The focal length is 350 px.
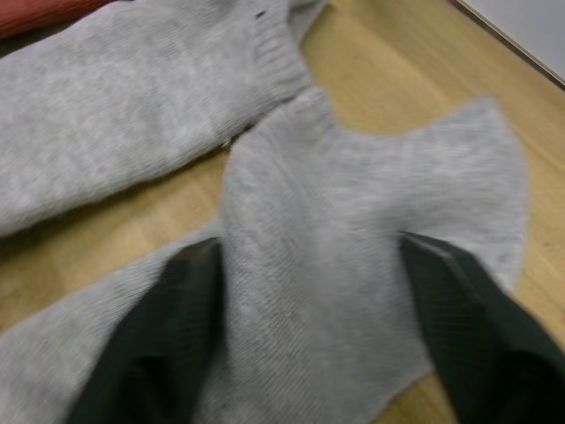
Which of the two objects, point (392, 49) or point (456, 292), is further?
point (392, 49)

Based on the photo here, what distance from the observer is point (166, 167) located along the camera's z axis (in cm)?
11.9

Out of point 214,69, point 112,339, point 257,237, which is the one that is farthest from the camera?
point 214,69

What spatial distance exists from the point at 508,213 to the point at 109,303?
128 mm

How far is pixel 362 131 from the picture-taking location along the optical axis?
0.135m

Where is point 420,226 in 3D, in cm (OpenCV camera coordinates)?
(4.4, 0.5, 10.9)

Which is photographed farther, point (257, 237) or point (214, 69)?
point (214, 69)

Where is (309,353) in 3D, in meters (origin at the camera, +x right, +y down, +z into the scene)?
(0.006, 0.034, 0.083)

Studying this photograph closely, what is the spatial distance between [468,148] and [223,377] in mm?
112

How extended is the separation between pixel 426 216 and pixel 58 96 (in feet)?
0.445

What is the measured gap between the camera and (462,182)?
11.6 centimetres

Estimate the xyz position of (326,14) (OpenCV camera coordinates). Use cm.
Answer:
(2.1, -9.3, 16.2)

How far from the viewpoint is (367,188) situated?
0.112m

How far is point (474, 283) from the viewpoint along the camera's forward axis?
0.070 meters

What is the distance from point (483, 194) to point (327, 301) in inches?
2.65

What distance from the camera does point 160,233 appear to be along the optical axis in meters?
0.116

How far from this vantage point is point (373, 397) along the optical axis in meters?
0.086

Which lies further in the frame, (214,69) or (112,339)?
(214,69)

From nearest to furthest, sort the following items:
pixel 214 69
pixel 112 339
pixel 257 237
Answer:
pixel 112 339
pixel 257 237
pixel 214 69

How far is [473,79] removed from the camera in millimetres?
152

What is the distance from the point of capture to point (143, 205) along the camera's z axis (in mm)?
120

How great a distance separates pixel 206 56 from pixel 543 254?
14.4cm

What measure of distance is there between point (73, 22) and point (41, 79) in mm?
29
